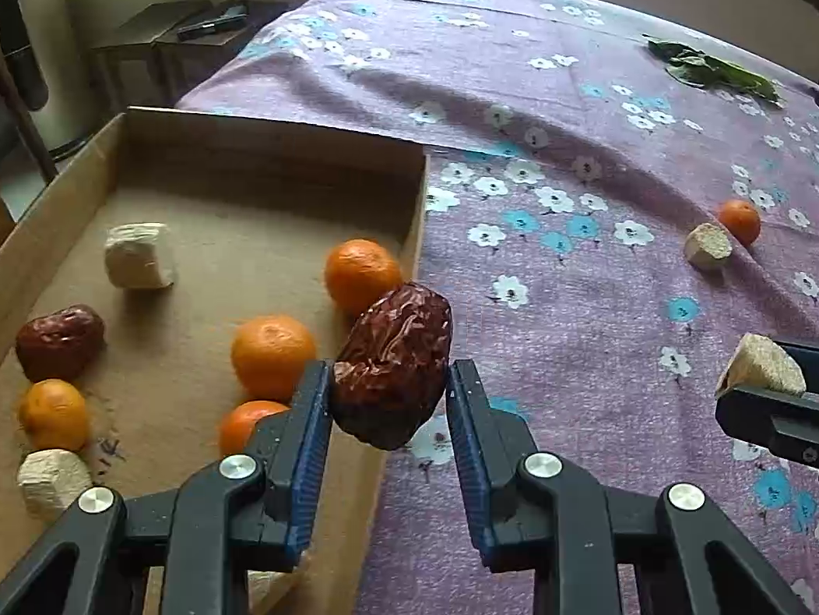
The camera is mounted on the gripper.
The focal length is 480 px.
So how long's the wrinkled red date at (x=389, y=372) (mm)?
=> 42 mm.
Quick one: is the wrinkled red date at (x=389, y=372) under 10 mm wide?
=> Nope.
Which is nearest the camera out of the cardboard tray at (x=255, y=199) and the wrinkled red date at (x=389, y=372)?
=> The wrinkled red date.
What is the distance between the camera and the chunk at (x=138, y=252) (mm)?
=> 201 mm.
